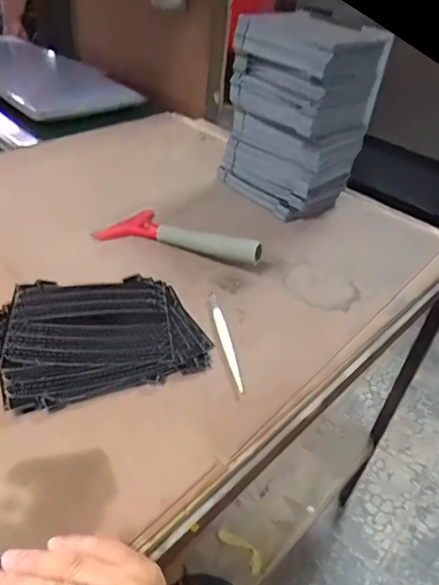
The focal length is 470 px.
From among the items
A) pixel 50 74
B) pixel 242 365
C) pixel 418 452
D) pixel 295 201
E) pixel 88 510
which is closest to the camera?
pixel 88 510

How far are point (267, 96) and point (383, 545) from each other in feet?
3.219

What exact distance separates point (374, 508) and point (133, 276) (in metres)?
0.915

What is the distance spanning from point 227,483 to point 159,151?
2.123 ft

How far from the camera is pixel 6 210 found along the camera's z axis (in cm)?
63.5

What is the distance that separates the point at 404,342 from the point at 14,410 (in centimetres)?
116.0

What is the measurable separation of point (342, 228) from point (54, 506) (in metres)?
0.633

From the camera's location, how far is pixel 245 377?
0.452 meters

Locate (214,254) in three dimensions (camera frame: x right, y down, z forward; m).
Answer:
(-0.006, -0.048, 0.596)

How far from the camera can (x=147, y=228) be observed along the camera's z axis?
62.9 cm

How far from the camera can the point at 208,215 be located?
0.690 meters

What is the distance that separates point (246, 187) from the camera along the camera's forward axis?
29.32 inches

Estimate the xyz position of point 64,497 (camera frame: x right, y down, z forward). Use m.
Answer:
(-0.111, 0.147, 0.335)

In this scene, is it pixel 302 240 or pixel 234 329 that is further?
pixel 302 240

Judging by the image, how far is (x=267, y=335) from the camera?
0.509 metres

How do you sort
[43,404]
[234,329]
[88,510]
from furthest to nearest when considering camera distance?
[234,329]
[43,404]
[88,510]

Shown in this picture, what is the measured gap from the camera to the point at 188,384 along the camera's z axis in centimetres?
43.9

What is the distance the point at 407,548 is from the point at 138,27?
53.30 inches

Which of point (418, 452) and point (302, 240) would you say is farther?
point (418, 452)

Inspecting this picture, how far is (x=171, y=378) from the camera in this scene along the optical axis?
0.437 metres

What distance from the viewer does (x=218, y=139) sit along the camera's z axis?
3.044 ft

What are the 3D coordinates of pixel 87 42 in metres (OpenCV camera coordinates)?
(-0.355, -0.673, 1.261)

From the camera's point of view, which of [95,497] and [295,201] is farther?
[295,201]
